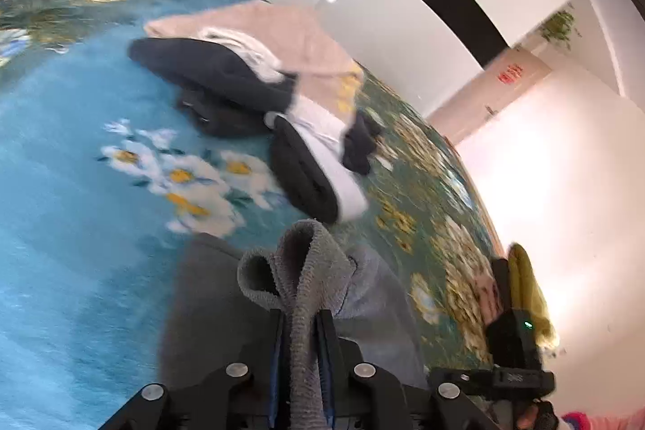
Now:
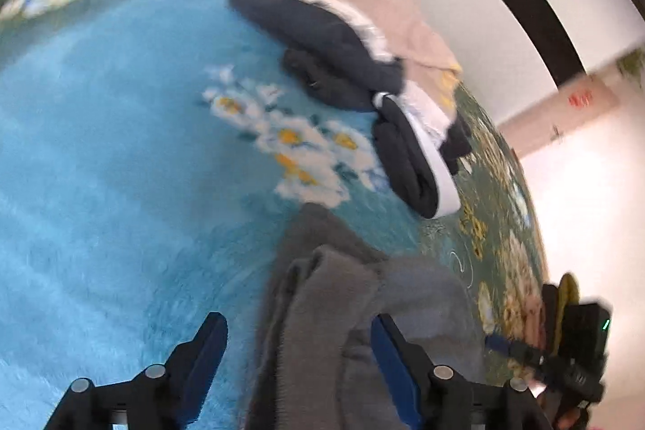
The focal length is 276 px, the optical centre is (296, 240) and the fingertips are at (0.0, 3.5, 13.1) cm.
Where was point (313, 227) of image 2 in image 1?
[202, 255]
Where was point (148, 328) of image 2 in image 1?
[75, 362]
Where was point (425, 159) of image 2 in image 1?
[319, 168]
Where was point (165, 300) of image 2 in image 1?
[85, 337]
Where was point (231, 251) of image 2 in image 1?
[134, 289]
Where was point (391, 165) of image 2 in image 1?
[288, 181]
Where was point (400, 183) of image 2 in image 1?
[297, 196]
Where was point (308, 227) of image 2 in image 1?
[198, 256]
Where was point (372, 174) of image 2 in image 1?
[268, 194]
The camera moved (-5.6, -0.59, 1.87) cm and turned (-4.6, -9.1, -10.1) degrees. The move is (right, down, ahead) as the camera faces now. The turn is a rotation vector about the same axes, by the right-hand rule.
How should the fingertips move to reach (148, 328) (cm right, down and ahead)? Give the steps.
Match in image 1: (75, 362)
Lens distortion: too large to triangulate
Depth by eye: about 14.6 cm
Right of the camera: about -9.1 cm
Down from the camera: about 5.4 cm
Offset = (right, down, depth) - fingertips = (-9.1, 5.4, 14.6) - (0.0, 3.5, 13.1) = (-9.1, 1.9, 1.5) cm
Between the fingers? no
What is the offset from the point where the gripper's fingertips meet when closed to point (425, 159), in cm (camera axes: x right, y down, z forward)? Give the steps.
Match in image 1: (319, 168)
Lens distortion: too large to triangulate
Depth by eye: about 29.3 cm
Right of the camera: about 15.4 cm
Down from the camera: about -9.7 cm
Offset = (right, down, depth) - fingertips = (15.4, -9.7, 29.3) - (0.0, 3.5, 13.1) = (15.4, -13.2, 16.2) cm
Between the fingers? no
